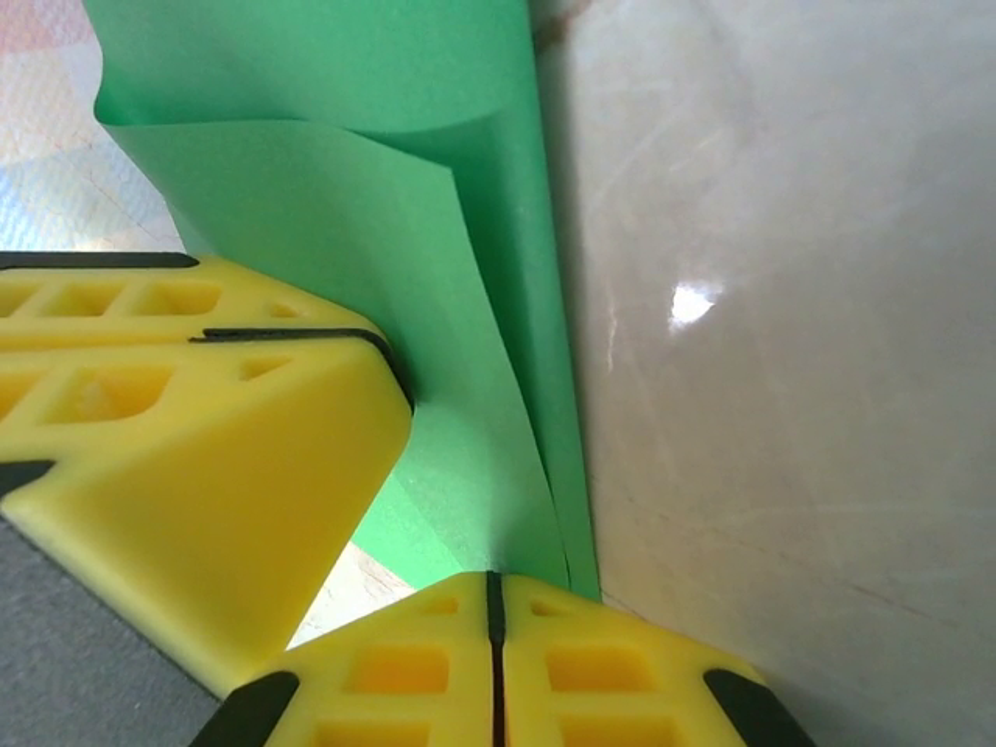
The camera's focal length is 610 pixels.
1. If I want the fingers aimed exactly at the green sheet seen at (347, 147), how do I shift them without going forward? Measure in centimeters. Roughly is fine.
Left 2 cm, up 7 cm.
